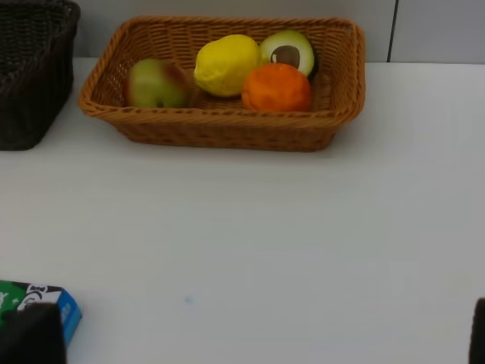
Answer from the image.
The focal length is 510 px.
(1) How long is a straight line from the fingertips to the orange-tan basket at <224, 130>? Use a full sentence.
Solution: The straight-line distance between the gripper tips and the orange-tan basket is 420 millimetres.
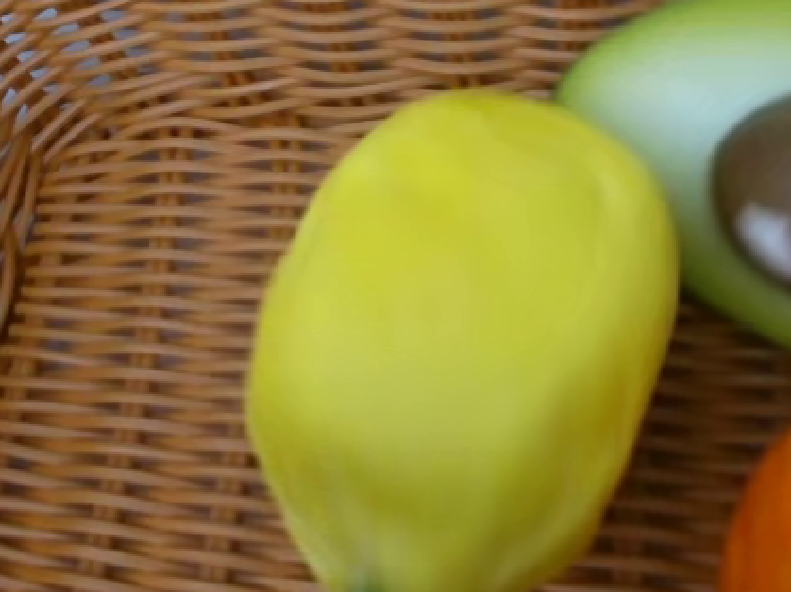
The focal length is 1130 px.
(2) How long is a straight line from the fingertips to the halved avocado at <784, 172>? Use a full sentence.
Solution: The straight-line distance between the gripper tips and the halved avocado at <784, 172> is 86 millimetres.
